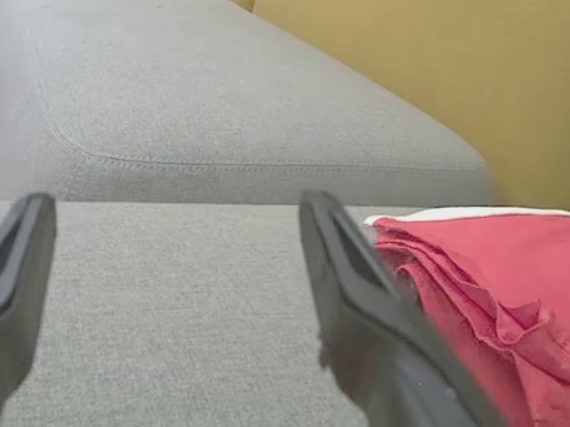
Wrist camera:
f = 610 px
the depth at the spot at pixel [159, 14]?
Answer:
about 96.9 cm
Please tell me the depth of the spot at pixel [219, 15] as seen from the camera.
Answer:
about 110.5 cm
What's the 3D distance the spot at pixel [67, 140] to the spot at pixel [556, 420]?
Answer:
about 46.1 cm
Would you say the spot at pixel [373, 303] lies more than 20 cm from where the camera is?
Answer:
no
